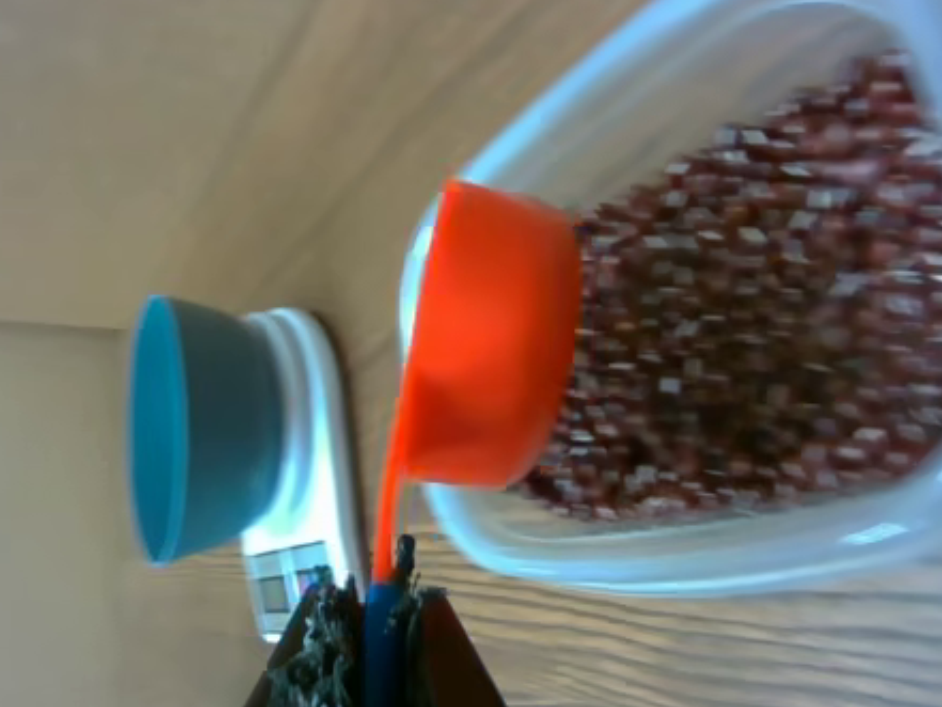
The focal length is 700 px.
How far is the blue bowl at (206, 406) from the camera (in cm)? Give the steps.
Real size ≈ 13.8 cm
Opposite edges: (205, 308), (205, 550)
Size in the image = 550 − 308 = 242 px
Depth = focal length × real size / size in the image = 700 × 13.8 / 242 = 39.9 cm
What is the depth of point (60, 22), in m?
0.50
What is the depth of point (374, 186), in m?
0.41
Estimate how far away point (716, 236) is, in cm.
18.1
